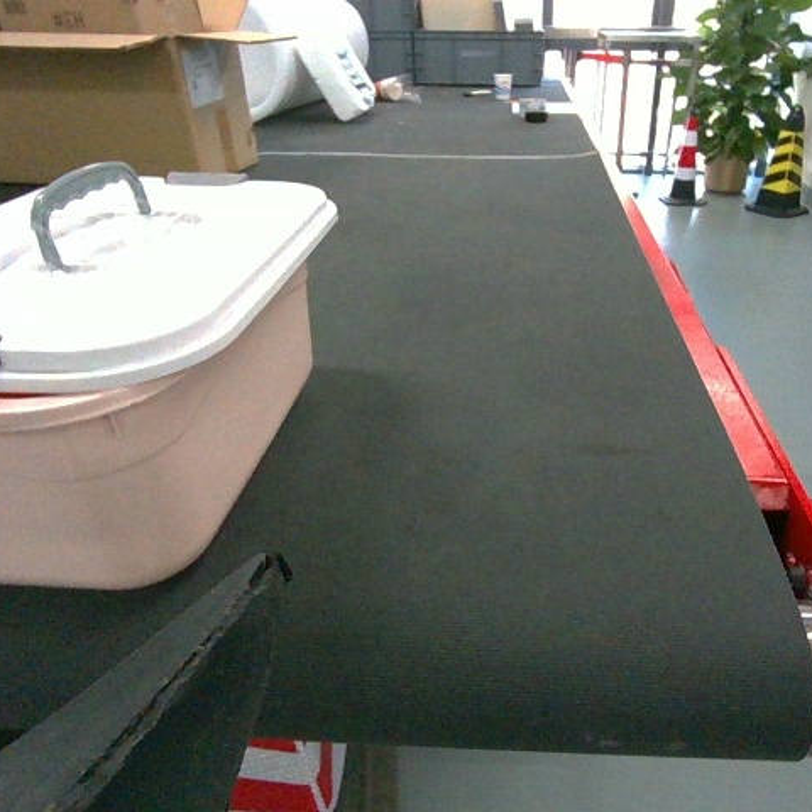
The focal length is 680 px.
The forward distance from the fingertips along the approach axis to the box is 18.9 cm.
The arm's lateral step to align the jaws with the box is 19.6 cm left.
